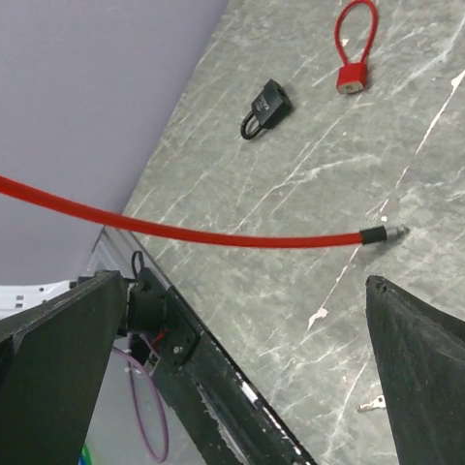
**How long is the padlock at (271, 107) in actual size? I need it in centimeters.**
9.2

**Is the small red loop lock at (351, 82) farther from the camera than the small key at (362, 409), or is it the other way around?**
small red loop lock

**Estimate the camera's range to the padlock at (271, 107). I need it in centimeters.**
58.7

